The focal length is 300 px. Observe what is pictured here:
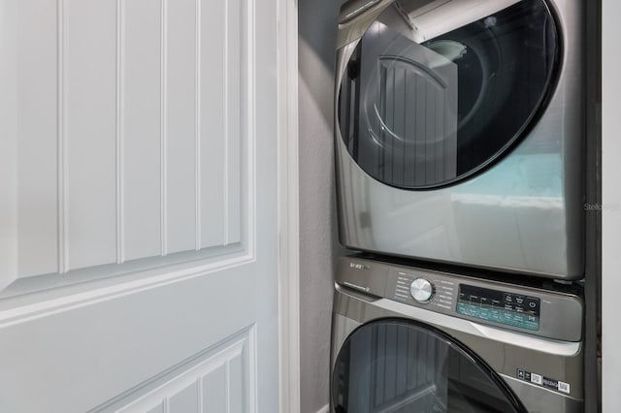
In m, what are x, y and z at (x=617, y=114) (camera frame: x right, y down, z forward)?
(0.56, -0.17, 0.55)

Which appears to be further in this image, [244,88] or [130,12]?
[244,88]

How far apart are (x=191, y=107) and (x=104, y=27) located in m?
0.21

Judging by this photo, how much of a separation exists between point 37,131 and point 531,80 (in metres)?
0.90

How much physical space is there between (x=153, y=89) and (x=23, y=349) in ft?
1.60

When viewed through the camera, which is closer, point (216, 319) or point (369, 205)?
point (216, 319)

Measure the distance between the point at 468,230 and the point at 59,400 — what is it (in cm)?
85

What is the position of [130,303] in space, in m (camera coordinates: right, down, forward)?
(-0.34, 0.18, 0.57)

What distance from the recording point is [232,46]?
2.63 ft

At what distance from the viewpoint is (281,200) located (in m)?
0.97

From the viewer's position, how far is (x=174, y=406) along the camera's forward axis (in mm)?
657

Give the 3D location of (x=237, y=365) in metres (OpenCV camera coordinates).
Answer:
(-0.20, 0.44, 0.83)

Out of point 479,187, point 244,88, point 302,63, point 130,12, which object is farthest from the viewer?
point 302,63

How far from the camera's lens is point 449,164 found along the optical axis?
758mm

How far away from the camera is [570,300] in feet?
1.97

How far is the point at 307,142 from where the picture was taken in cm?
116

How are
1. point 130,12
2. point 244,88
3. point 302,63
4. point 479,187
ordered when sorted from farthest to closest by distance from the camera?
point 302,63, point 244,88, point 479,187, point 130,12

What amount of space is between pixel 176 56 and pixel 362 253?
0.80m

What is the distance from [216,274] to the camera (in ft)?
2.49

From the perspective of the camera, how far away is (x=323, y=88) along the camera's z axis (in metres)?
1.24

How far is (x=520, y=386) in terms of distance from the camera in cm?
64

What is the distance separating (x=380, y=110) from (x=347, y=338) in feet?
2.36

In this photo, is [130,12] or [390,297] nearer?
[130,12]
